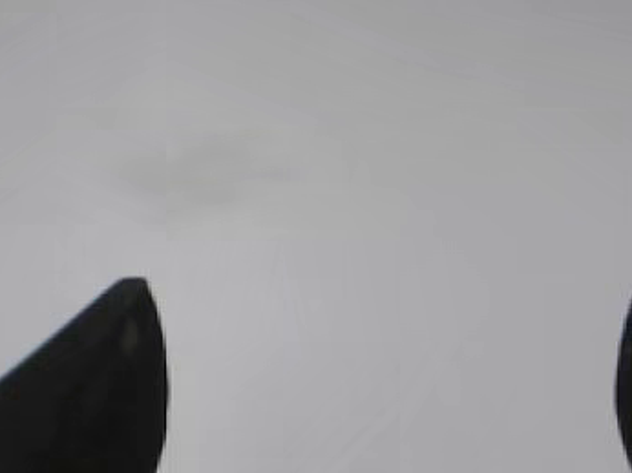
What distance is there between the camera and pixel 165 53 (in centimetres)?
34.4

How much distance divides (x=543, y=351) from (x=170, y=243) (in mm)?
132

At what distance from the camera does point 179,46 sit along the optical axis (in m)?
0.345

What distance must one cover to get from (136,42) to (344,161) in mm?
95

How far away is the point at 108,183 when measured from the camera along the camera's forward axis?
329 millimetres

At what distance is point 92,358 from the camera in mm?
98

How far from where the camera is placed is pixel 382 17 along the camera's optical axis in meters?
0.341

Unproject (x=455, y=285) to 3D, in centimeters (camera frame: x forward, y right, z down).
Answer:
(30.5, 4.8, 1.7)

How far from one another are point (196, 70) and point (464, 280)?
0.129m

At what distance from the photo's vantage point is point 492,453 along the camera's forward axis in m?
0.287

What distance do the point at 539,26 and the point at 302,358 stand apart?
154 millimetres

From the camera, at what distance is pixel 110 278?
31.7 centimetres

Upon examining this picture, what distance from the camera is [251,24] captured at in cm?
34.5

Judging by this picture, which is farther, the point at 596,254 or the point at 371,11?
the point at 371,11

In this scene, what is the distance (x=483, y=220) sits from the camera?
1.023ft

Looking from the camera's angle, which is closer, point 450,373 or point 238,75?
point 450,373

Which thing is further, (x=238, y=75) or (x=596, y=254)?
(x=238, y=75)

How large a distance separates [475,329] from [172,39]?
0.521 ft

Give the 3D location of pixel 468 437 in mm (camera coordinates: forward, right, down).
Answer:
(289, 49, 64)

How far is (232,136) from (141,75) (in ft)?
0.144

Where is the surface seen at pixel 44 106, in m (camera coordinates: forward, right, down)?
(0.341, -0.100, -0.048)
